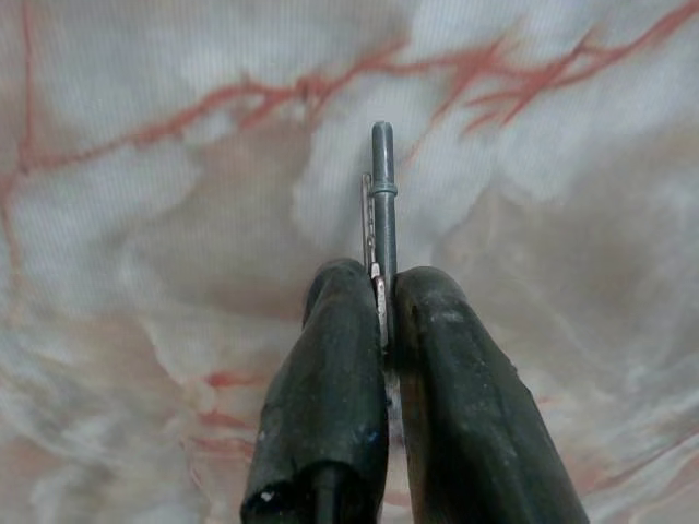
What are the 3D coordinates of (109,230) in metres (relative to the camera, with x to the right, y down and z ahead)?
(-0.066, -0.006, 0.124)

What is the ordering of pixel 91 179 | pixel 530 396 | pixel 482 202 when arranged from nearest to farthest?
1. pixel 530 396
2. pixel 91 179
3. pixel 482 202

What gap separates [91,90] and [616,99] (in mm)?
139

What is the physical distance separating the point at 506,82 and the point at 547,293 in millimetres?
81

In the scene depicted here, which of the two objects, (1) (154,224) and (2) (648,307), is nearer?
(1) (154,224)

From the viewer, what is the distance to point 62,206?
119mm

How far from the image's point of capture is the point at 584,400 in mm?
202

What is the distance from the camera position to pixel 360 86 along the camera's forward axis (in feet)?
0.369

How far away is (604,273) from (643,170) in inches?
1.56

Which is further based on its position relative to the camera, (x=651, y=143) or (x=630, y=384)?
(x=630, y=384)

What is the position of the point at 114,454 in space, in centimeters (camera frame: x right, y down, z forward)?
(-9.4, 8.2, 17.8)

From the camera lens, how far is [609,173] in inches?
5.40

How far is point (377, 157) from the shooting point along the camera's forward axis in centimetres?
11.6

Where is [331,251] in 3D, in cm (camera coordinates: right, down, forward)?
(-0.4, -0.1, 13.8)

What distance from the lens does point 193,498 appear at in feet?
0.665

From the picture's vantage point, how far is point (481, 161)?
128 mm

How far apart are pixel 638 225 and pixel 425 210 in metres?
0.078

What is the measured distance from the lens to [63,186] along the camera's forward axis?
4.57 inches

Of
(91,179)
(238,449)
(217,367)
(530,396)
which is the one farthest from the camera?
(238,449)

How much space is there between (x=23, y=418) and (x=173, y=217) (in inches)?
4.14

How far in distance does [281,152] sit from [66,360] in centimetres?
10.4

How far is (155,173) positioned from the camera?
117mm

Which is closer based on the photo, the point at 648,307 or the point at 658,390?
the point at 648,307
